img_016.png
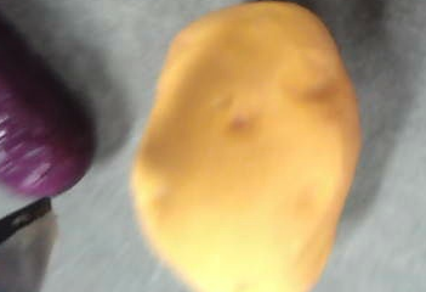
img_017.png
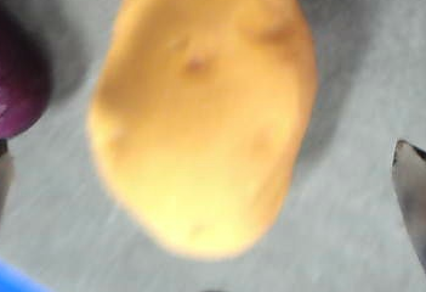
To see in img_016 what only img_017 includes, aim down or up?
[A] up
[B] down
B
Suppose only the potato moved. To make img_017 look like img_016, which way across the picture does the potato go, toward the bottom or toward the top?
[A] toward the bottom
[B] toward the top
A
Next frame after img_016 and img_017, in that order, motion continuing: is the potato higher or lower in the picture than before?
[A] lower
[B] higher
B
